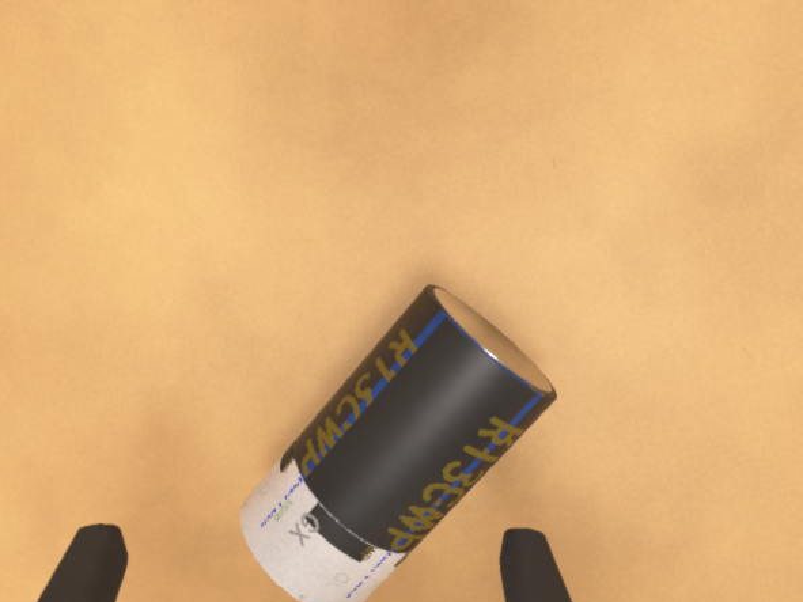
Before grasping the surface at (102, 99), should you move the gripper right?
No.

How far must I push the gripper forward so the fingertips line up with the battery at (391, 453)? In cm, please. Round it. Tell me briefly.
The battery at (391, 453) is 1 centimeter ahead.

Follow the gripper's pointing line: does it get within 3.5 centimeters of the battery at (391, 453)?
Yes.

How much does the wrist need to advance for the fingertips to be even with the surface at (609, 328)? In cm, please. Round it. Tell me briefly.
About 4 centimeters along the axis.

